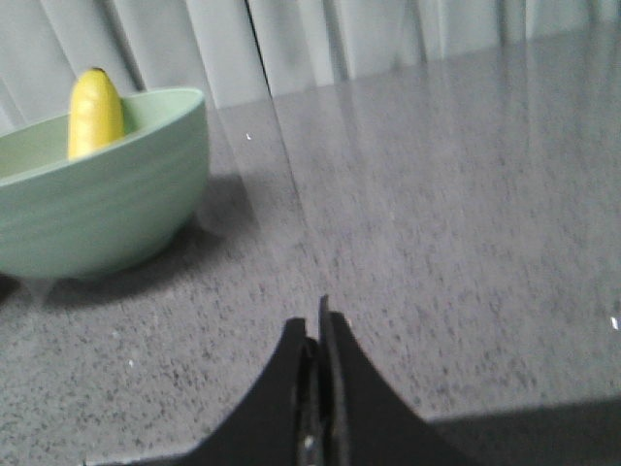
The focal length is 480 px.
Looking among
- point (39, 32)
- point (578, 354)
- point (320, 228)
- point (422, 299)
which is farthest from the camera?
point (39, 32)

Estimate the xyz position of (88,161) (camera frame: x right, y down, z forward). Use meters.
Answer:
(-0.117, -0.032, 0.257)

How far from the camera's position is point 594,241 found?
0.25 metres

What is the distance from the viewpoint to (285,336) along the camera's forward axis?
0.10 metres

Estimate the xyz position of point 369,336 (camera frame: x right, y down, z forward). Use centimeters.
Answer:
(2.9, 5.4, 22.7)

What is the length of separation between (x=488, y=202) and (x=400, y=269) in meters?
0.09

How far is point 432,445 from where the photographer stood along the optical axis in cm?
6.5

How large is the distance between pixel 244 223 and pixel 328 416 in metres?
0.29

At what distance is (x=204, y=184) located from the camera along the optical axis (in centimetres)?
34.8

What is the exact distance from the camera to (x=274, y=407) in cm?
7.6

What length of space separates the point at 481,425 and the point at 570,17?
2.301ft

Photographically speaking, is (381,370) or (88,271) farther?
(88,271)

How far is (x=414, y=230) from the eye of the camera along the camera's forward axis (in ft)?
0.99

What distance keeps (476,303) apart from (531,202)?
10.3 centimetres

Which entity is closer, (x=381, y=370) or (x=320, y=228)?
(x=381, y=370)

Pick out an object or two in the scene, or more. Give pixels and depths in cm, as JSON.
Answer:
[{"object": "bowl", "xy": [107, 204], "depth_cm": 27.6}]

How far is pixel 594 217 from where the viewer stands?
0.27 metres

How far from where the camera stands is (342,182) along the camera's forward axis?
0.39 meters
